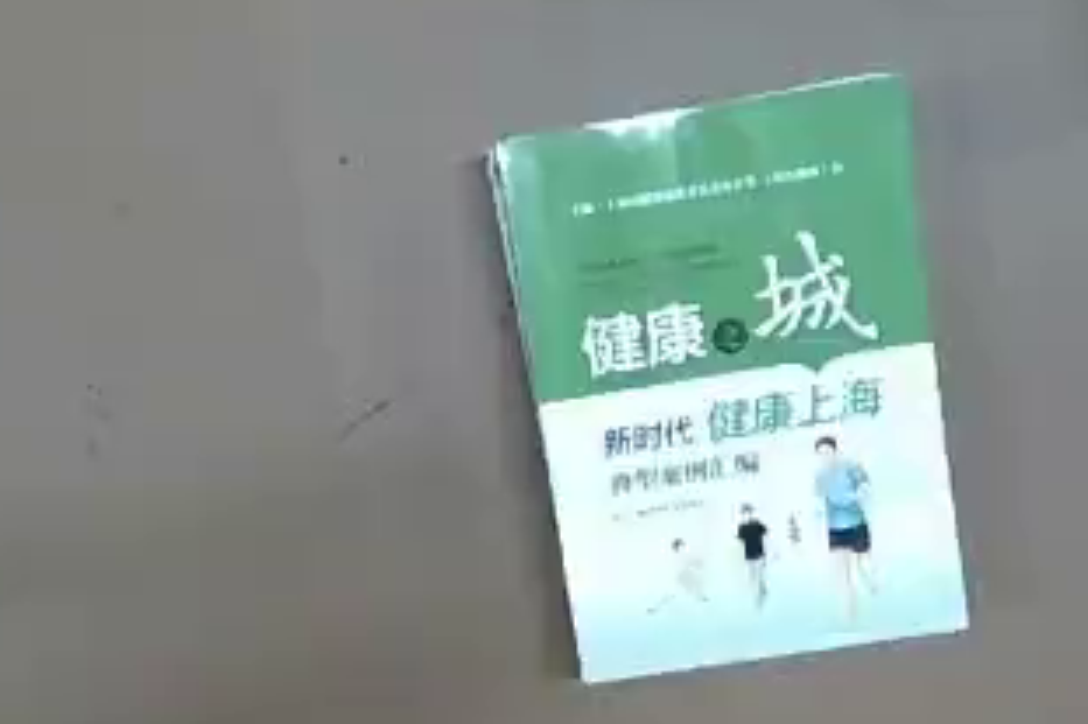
For the book at (718, 264), the width is 172 millimetres.
The book at (718, 264) is at a depth of 575 millimetres.
